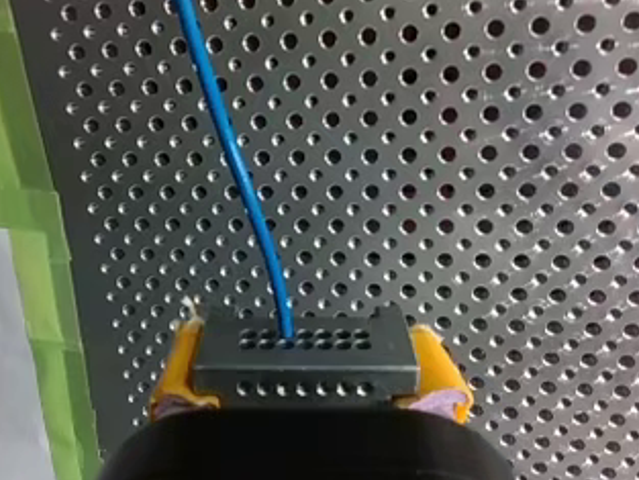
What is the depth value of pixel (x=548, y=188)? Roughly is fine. 32 cm
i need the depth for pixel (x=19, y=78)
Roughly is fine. 35 cm
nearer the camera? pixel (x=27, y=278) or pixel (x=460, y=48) pixel (x=460, y=48)
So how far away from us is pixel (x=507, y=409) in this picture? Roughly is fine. 38 cm
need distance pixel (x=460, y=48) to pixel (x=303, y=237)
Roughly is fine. 13 cm
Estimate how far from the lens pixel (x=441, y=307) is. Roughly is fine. 36 cm
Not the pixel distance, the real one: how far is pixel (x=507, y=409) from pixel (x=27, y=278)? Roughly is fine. 32 cm
